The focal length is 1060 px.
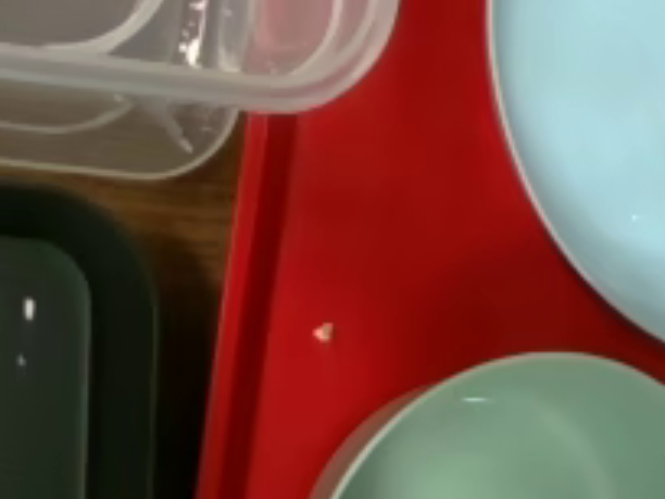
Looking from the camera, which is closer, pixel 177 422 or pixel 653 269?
pixel 177 422

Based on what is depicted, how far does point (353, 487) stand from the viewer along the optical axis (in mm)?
271

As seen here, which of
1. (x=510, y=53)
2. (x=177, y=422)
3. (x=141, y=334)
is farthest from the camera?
(x=510, y=53)

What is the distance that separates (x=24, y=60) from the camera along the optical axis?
0.495ft

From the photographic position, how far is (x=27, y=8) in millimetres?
249

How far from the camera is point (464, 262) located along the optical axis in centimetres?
28.2

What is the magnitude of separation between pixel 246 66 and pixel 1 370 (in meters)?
0.089

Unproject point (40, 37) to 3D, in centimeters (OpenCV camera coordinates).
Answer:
(-6.5, -4.7, 24.9)

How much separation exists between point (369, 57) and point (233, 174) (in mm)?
105

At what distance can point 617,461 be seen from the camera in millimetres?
284

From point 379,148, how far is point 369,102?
0.038 feet

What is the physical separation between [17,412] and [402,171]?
0.111 meters

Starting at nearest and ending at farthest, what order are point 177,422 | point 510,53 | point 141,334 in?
1. point 141,334
2. point 177,422
3. point 510,53

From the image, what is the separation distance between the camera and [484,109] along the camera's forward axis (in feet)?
0.929

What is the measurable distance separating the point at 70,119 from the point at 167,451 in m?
0.082

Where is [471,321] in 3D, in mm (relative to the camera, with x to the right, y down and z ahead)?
(38, 20, 283)

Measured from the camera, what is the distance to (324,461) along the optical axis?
0.271 metres

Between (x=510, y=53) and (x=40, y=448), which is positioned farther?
(x=510, y=53)

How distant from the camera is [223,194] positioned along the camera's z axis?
0.870 feet

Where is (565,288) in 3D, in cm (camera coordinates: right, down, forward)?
(6.5, 1.1, 29.1)

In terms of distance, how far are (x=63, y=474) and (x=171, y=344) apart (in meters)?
0.040

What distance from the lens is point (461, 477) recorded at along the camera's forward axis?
0.921 ft
